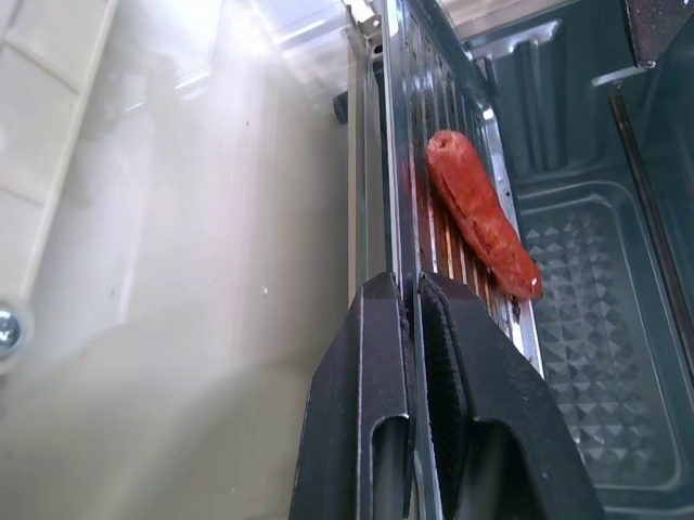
| shallower of point (181, 27) and point (401, 220) | point (401, 220) |
| shallower of point (393, 255) and point (150, 231) | point (393, 255) |
| shallower of point (145, 413) and point (230, 378) | point (145, 413) |
